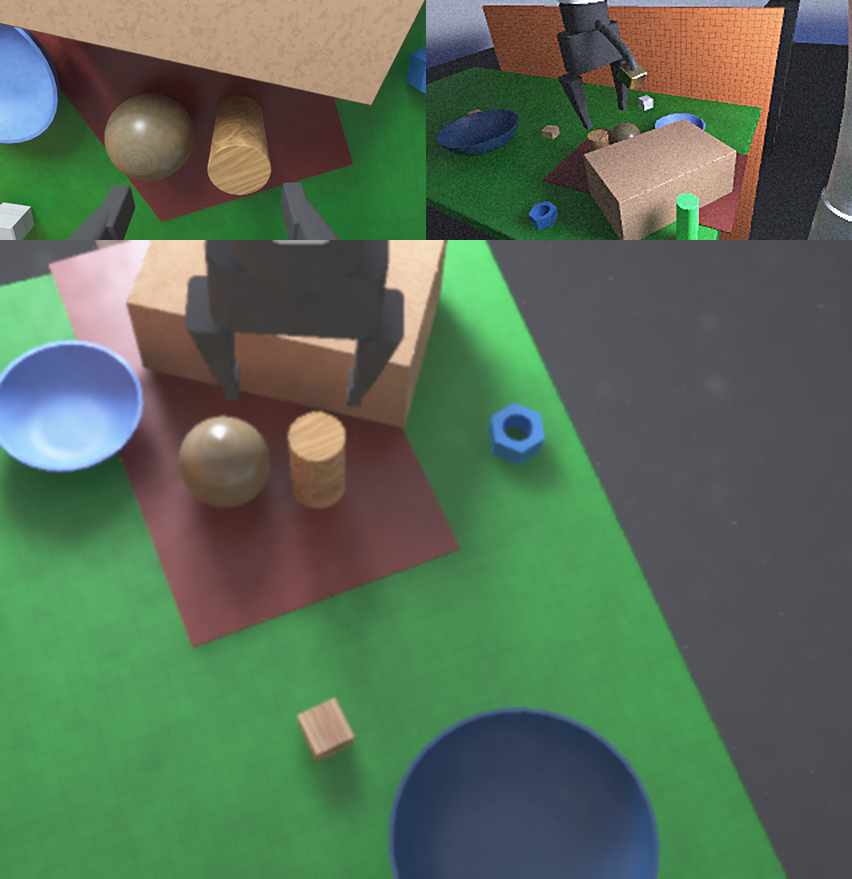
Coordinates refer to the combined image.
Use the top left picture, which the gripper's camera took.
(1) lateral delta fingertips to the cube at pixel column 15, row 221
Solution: 20.9 cm left
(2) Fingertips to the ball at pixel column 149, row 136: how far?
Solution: about 6.6 cm
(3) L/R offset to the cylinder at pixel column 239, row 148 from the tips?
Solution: 1.7 cm right
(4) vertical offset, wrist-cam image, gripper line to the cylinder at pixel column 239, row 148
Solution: 0.4 cm up
